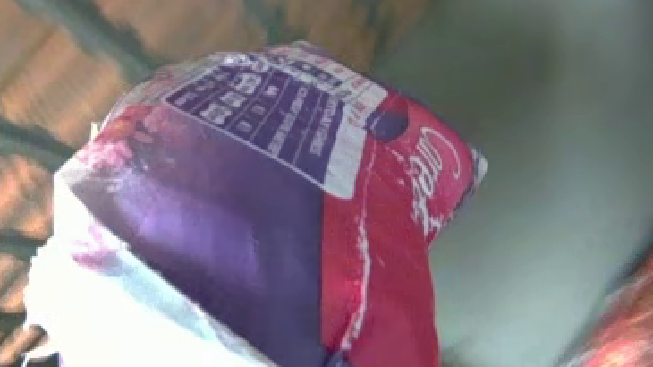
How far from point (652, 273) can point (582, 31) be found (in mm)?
106

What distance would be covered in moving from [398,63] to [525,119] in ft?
0.199

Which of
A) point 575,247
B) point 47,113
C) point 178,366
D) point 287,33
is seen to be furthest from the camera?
point 575,247

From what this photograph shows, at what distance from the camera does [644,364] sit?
0.742ft

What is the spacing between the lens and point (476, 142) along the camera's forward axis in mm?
274

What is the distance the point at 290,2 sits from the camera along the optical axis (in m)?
0.190

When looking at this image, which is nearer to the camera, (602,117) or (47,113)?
(47,113)

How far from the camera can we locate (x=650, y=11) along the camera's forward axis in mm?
271

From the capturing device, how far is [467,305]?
0.867 ft

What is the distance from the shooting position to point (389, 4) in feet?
0.790

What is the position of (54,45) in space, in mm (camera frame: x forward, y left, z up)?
(130, 64, 33)

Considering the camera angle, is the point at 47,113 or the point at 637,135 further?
the point at 637,135

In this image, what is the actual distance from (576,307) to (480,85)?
10.3 centimetres

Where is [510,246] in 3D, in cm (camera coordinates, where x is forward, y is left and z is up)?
(26.5, -7.8, -2.7)

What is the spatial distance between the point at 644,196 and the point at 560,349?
0.236ft

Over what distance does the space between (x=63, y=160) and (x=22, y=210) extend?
0.069 feet

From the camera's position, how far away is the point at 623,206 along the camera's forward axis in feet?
0.854

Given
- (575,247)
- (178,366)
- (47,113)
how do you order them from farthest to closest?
1. (575,247)
2. (47,113)
3. (178,366)

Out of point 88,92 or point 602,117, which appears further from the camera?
point 602,117

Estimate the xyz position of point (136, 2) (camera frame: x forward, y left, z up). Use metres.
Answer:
(0.140, 0.048, 0.046)

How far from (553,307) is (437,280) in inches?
1.84

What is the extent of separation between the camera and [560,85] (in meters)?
0.272

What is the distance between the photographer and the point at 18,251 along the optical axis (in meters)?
0.178
